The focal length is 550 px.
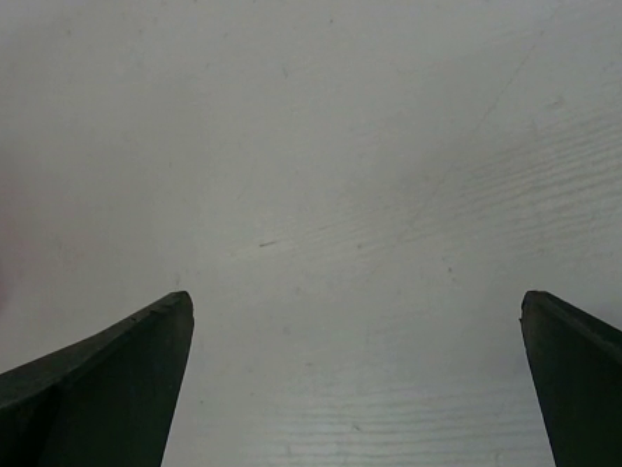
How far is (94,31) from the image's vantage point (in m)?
0.343

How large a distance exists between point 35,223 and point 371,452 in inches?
10.28

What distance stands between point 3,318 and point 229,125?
21.9 centimetres

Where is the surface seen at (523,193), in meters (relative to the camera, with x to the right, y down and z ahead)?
(0.083, -0.016, 0.208)

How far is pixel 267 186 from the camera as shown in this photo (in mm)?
273

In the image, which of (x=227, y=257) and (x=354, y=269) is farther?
(x=227, y=257)

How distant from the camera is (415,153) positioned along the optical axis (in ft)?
0.764

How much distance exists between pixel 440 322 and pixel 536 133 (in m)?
0.085

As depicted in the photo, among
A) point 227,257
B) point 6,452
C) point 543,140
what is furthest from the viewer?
point 227,257

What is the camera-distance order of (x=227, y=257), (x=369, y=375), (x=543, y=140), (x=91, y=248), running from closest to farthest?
(x=543, y=140) < (x=369, y=375) < (x=227, y=257) < (x=91, y=248)

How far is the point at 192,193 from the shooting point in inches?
11.78

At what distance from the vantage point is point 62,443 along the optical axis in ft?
0.292

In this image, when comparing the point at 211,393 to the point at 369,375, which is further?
the point at 211,393

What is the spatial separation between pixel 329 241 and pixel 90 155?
17.4 cm

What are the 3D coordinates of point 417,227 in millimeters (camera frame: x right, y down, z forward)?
(45, -3, 231)

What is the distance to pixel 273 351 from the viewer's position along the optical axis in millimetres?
269

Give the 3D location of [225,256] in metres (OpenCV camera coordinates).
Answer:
(-0.043, 0.012, 0.286)

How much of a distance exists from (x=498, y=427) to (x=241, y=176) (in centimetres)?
16.7

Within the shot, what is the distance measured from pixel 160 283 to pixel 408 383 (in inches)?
5.94

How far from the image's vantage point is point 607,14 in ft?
0.636

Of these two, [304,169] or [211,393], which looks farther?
[211,393]

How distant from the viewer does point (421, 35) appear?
233 millimetres

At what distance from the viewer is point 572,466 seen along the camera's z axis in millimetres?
111
